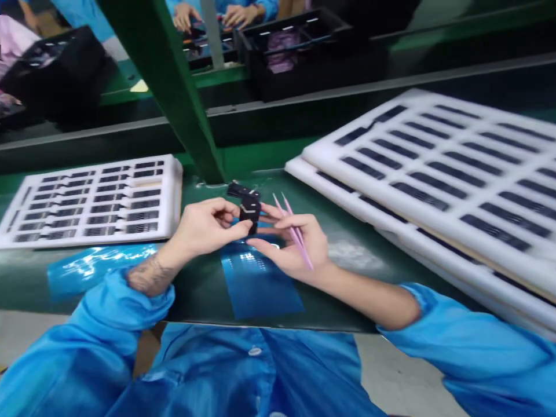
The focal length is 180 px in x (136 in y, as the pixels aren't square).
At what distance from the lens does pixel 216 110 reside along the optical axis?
0.538m

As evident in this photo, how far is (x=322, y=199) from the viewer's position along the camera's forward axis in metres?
0.423

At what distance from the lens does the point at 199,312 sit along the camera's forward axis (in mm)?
292

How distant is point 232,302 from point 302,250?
0.601ft

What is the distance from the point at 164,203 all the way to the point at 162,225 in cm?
6.2

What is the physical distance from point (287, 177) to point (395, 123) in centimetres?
20.0

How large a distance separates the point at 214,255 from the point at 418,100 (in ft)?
1.707

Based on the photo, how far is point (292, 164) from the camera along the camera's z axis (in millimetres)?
377

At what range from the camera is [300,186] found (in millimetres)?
424

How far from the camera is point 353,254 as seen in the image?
369 mm

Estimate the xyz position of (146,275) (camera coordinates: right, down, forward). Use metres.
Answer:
(-0.172, 0.120, 0.203)

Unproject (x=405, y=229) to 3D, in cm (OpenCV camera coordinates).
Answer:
(17.5, 4.1, 34.3)

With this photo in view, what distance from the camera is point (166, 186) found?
32.9 centimetres

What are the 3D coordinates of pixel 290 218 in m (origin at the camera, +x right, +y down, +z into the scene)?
(0.012, 0.016, 0.237)

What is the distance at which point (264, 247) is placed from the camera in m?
0.243

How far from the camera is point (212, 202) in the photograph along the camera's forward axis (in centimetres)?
23.5
